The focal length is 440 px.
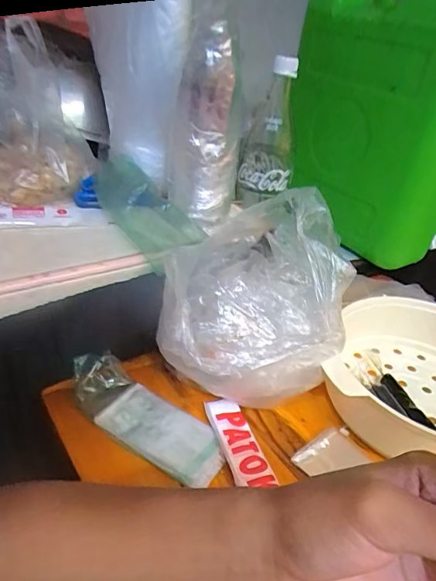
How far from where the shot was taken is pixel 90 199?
22.57 inches

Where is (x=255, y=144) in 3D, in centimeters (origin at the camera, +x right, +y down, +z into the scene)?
(4.8, -18.7, 56.5)

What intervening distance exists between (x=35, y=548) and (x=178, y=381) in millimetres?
247

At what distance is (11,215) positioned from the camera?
0.49m

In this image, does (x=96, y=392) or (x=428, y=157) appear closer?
(x=96, y=392)

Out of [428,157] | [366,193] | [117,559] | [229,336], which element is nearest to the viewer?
[117,559]

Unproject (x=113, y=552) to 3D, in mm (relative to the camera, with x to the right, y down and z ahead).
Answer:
(-60, 149, 251)

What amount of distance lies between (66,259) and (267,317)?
21.5 cm

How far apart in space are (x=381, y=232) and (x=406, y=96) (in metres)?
0.20

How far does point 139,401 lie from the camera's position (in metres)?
0.47

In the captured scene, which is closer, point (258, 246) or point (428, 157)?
point (258, 246)

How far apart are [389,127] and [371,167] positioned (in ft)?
0.20

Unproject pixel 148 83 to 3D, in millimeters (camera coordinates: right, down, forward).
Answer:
(-83, -250, 531)

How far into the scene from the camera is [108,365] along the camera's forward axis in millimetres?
475

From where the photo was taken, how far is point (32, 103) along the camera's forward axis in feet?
1.85

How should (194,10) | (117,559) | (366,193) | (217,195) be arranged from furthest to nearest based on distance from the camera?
(366,193), (217,195), (194,10), (117,559)

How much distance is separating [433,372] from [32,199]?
0.54 m

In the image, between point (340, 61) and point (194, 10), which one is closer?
point (194, 10)

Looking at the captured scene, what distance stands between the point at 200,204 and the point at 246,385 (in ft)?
0.71

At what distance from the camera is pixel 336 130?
0.67m

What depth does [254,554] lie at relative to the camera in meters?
0.20

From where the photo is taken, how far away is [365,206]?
26.80 inches

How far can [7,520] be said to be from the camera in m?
0.29
